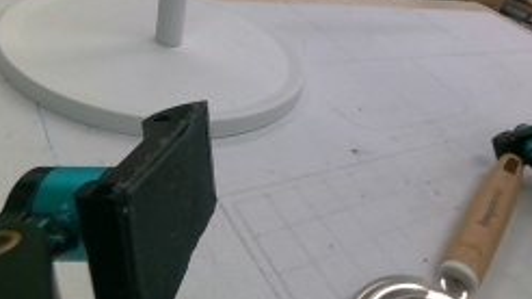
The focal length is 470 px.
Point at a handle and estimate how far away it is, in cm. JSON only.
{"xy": [468, 254], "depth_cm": 23.5}
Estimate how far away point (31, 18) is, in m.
0.320
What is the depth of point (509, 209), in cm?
27.9
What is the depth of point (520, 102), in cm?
47.3
